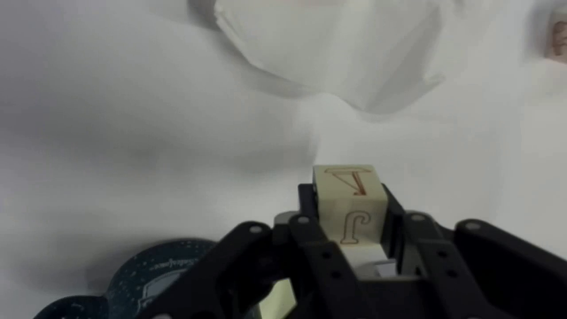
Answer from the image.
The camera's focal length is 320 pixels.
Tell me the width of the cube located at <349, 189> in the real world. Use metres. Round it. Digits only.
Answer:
0.03
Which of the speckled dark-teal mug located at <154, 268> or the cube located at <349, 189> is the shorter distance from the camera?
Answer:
cube
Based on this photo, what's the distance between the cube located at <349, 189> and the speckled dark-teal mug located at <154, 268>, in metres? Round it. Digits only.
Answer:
0.12
